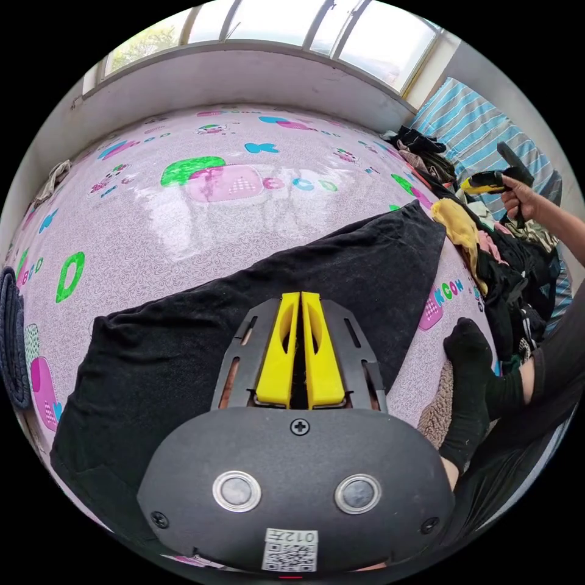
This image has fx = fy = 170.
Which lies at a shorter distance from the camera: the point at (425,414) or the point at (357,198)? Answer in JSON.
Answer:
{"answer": "point at (425,414)"}
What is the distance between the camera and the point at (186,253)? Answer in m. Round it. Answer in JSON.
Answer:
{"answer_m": 0.18}
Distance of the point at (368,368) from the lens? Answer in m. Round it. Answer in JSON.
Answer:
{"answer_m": 0.07}
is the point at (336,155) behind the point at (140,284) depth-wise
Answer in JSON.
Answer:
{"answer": true}
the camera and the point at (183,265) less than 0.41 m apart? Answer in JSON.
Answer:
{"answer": true}
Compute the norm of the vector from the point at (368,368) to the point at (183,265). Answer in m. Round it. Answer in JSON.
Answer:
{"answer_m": 0.21}
